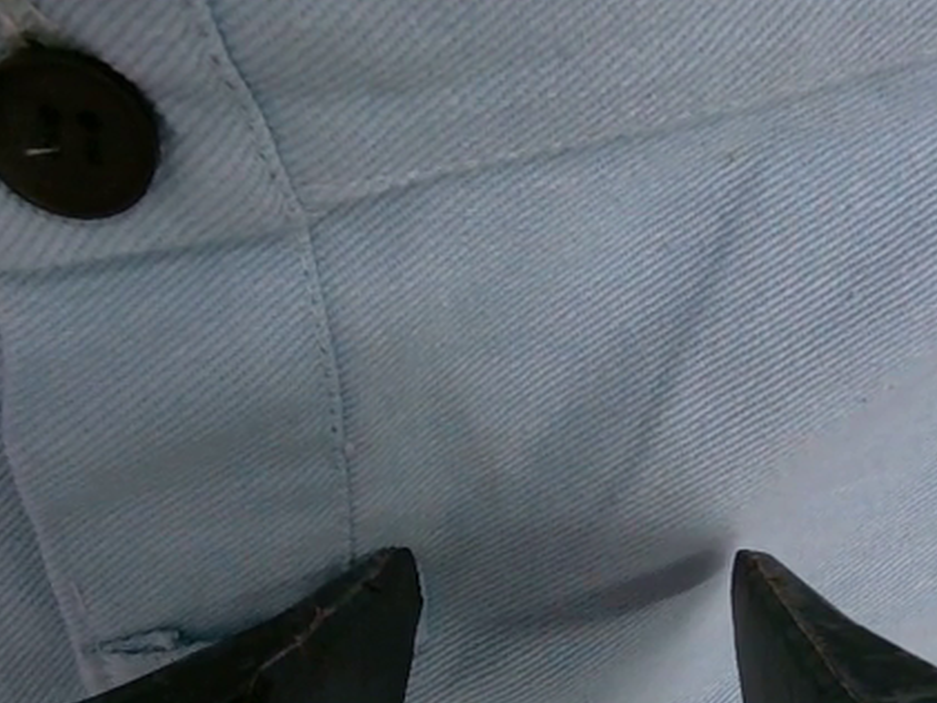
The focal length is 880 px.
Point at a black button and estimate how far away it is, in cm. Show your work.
Position in the image: (61, 132)
Edge pixels: (9, 189), (122, 76)
Apparent span = √((122 − 9)² + (189 − 76)²) = 160 px
Real span ≈ 1.9 cm
Distance = focal length × real span ÷ apparent span = 880 × 1.9 ÷ 160 = 10.4 cm
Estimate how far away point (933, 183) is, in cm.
14.6
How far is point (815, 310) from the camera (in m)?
0.150
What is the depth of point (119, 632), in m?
0.140
